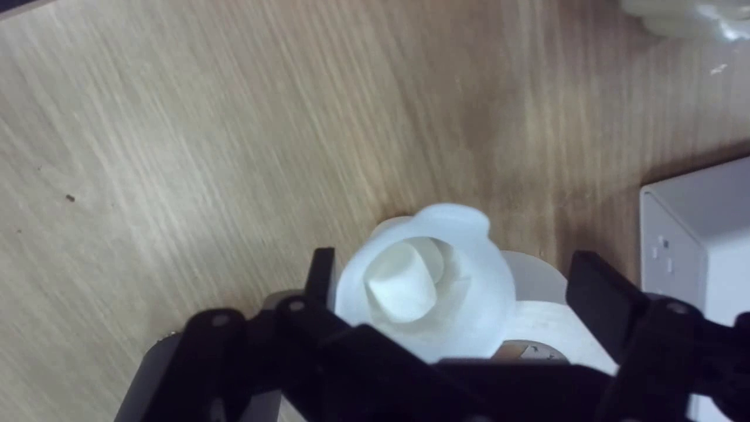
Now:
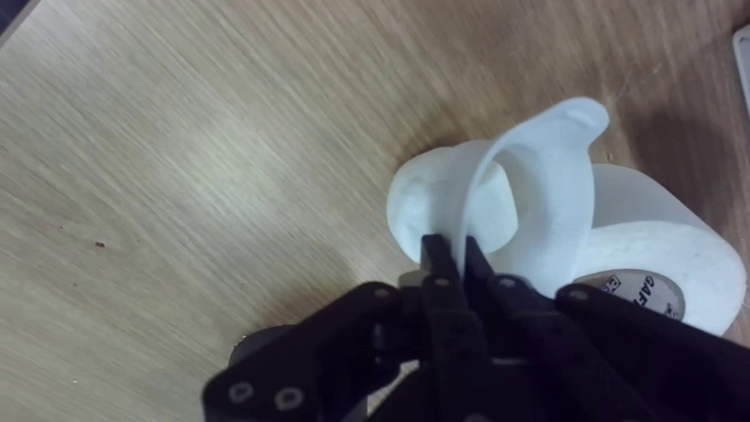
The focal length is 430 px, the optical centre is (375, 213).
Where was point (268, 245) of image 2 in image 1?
[237, 246]
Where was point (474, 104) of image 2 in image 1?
[454, 178]
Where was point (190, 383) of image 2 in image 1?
[89, 370]
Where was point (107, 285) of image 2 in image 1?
[55, 241]
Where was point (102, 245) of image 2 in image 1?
[72, 199]
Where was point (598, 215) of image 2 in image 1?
[527, 292]
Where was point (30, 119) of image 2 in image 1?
[67, 63]
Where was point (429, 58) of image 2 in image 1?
[433, 131]
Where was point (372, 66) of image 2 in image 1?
[388, 123]
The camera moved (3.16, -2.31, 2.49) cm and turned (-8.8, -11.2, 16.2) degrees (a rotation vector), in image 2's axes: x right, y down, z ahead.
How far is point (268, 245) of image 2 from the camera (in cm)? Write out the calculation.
Match in image 1: (237, 246)
Lens distortion: small
Corrected for the turn = (237, 246) rotated by (8.8, 11.2, -16.2) degrees = (330, 205)
Disparity in x = 330 − 268 = 62 px
Pixels from centre = 330 − 375 = -45 px
Depth = (focal length × move right − pixels from centre × move ahead) ÷ disparity = (430 × 3.16 − (-45) × 2.49) ÷ 62 = (1358.8 − (-112.05)) ÷ 62 = 1470.85 ÷ 62 = 23.7 cm
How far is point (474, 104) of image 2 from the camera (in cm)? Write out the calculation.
Match in image 1: (454, 178)
Lens distortion: small
Corrected for the turn = (454, 178) rotated by (8.8, 11.2, -16.2) degrees = (524, 72)
Disparity in x = 524 − 474 = 50 px
Pixels from centre = 524 − 375 = 149 px
Depth = (focal length × move right − pixels from centre × move ahead) ÷ disparity = (430 × 3.16 − 149 × 2.49) ÷ 50 = (1358.8 − 371.01) ÷ 50 = 987.79 ÷ 50 = 19.8 cm
